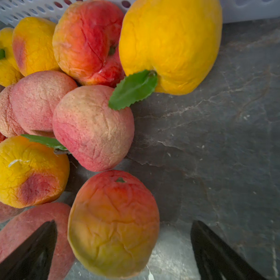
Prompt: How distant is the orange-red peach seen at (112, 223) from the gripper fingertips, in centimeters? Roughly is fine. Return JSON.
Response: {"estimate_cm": 1}

